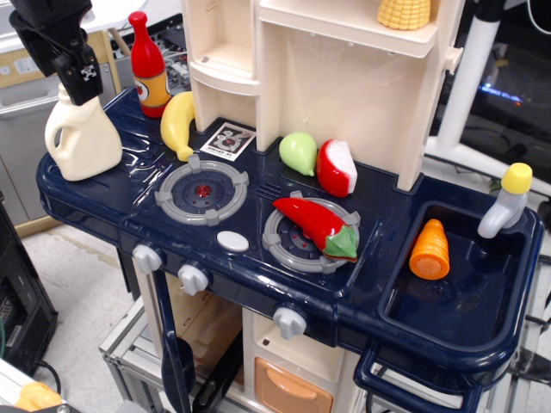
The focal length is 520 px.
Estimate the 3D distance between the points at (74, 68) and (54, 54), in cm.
7.7
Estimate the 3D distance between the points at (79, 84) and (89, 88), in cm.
1.0
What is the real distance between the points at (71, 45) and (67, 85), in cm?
4.2
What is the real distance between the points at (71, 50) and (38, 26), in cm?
3.5
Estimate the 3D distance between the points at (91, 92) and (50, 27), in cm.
6.2
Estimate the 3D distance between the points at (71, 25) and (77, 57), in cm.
2.7
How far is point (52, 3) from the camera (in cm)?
38.2
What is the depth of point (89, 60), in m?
0.404
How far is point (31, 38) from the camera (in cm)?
43.3
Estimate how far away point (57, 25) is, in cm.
39.3
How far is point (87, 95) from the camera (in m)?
0.435
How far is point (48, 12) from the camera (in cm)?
38.4
